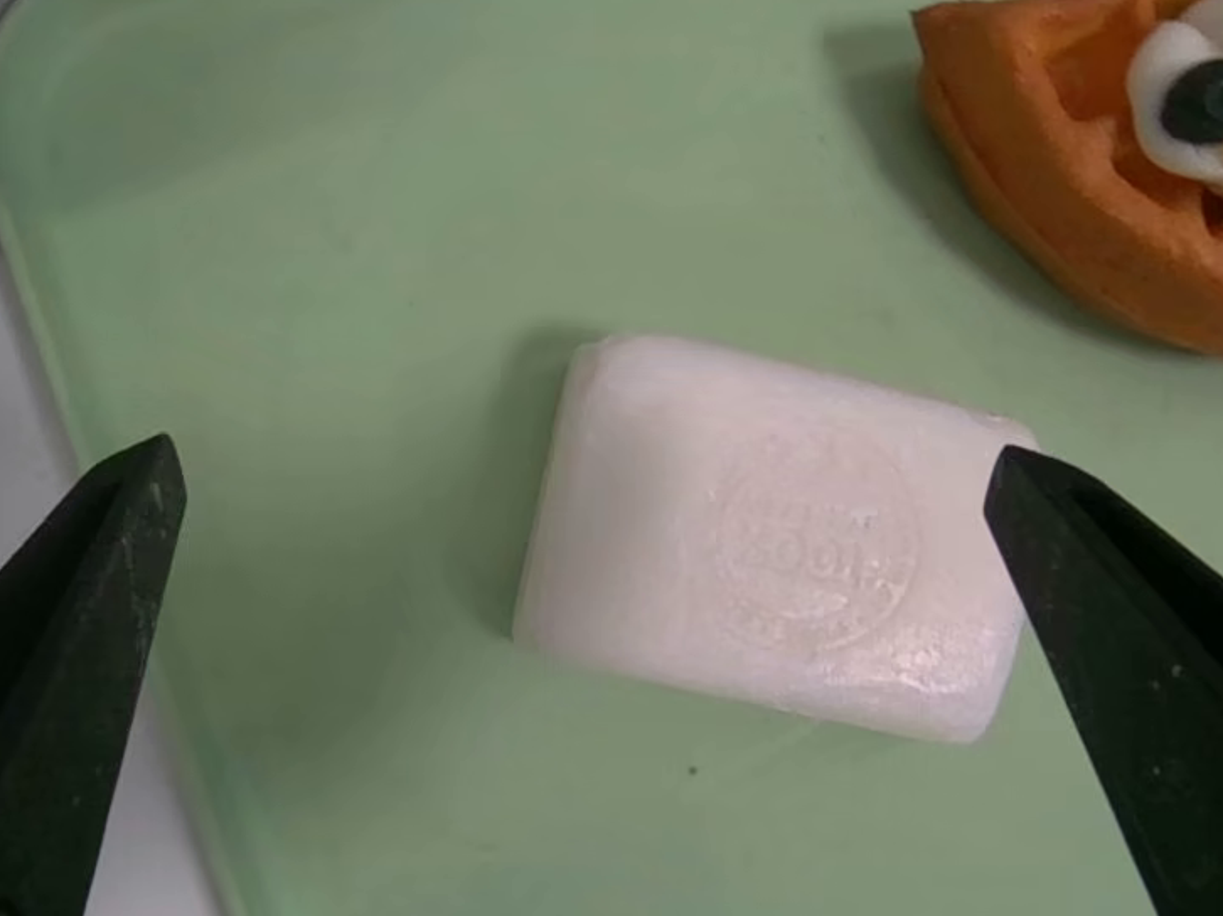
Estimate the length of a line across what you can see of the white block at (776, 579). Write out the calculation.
True size: about 5.8 cm
Opposite edges: (750, 701), (822, 374)
Apparent size = sqrt((822 - 750)^2 + (701 - 374)^2) = 335 px
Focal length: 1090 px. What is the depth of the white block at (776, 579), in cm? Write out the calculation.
Depth = focal length * true size / apparent size = 1090 * 5.8 / 335 = 18.9 cm
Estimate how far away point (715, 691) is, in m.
0.19
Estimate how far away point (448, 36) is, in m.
0.21
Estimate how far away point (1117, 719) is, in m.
0.10
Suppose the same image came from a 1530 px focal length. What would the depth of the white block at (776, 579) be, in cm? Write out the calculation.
Depth = focal length * true size / apparent size = 1530 * 5.8 / 335 = 26.5 cm
